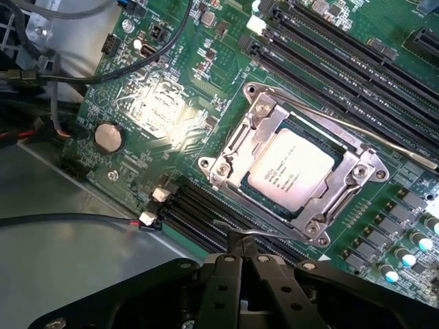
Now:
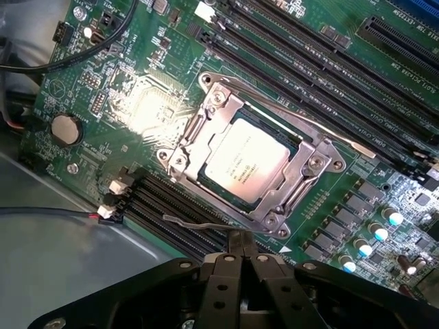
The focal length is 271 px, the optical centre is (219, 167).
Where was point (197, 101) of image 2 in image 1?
[241, 111]
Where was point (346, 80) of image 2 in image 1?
[393, 91]
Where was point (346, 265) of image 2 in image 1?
[388, 275]
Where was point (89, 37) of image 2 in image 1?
[139, 49]
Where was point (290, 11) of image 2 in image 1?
[337, 25]
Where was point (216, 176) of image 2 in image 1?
[258, 184]
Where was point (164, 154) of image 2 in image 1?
[206, 162]
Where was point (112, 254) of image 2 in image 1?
[154, 261]
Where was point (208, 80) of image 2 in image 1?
[252, 90]
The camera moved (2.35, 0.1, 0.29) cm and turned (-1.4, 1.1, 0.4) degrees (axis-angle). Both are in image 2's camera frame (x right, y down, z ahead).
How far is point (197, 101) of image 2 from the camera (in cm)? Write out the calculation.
Same point in image 1: (241, 111)
Lens distortion: small
With the camera's turn undone = (241, 111) rotated by (1.4, -1.1, -0.4) degrees = (235, 104)
Disparity in x = 235 - 197 = 38 px
Pixels from centre = 235 - 219 = 16 px
Depth = (focal length · move right - pixels from centre · move ahead) / disparity = (271 · 2.35 - 16 · 0.29) / 38 = (636.85 - 4.64) / 38 = 632.21 / 38 = 16.6 cm
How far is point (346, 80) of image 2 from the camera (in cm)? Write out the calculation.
Same point in image 1: (393, 91)
Lens distortion: small
With the camera's turn undone = (393, 91) rotated by (1.4, -1.1, -0.4) degrees = (386, 84)
Disparity in x = 386 - 346 = 40 px
Pixels from centre = 386 - 219 = 167 px
Depth = (focal length · move right - pixels from centre · move ahead) / disparity = (271 · 2.35 - 167 · 0.29) / 40 = (636.85 - 48.43) / 40 = 588.42 / 40 = 14.7 cm
